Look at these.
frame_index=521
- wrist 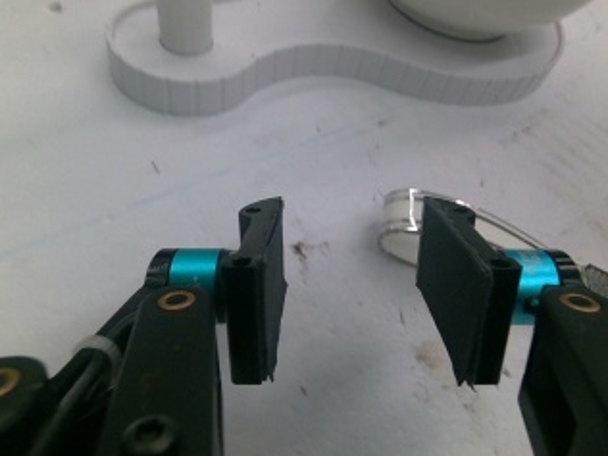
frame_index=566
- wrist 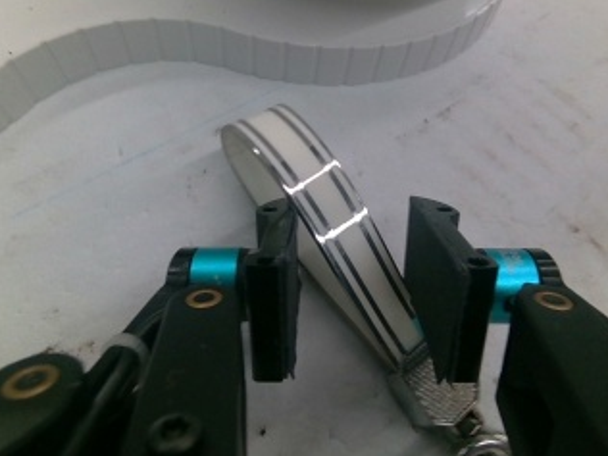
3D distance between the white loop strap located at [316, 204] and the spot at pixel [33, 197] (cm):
8
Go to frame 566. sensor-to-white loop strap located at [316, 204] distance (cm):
9
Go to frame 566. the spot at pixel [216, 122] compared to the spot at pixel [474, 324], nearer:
spot at pixel [474, 324]
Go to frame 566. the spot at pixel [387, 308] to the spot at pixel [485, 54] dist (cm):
11
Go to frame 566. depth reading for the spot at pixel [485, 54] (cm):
16
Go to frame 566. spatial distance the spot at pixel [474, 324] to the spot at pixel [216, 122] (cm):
10
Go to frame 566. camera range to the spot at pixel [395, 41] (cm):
14
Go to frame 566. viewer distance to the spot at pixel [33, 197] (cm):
11
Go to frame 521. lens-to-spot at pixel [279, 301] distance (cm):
10
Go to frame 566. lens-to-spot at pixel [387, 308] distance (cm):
10
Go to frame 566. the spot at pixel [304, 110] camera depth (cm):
14
